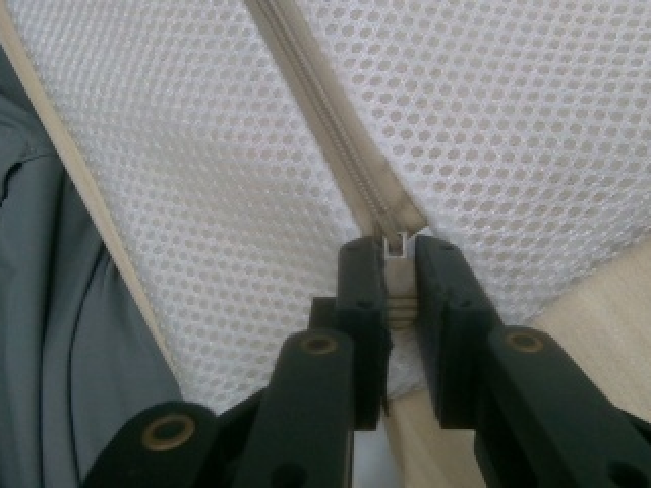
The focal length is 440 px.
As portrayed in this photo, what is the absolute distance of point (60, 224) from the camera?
22.3cm

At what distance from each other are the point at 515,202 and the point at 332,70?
0.06 m

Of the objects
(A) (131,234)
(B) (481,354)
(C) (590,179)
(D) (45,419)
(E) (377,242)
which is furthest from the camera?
(D) (45,419)

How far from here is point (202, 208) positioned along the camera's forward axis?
0.441 ft

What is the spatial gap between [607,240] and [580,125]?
0.118 feet

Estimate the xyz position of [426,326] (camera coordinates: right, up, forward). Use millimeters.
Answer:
(21, -17, 88)

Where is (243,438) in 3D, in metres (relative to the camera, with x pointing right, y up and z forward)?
(-0.012, -0.029, 0.066)

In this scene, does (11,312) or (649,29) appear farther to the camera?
(11,312)

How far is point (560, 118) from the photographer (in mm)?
131

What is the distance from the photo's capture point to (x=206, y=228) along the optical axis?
5.25 inches

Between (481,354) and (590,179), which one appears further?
(590,179)

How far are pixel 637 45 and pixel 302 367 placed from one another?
146 mm

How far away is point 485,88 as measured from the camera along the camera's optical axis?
123 mm

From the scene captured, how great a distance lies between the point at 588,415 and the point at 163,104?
0.452 feet

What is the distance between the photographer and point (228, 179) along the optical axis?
0.13 metres

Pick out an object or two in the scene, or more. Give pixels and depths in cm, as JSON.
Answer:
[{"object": "zipper", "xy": [332, 131], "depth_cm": 12.2}]

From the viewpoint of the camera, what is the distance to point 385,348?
0.08 m

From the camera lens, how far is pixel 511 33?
129 mm
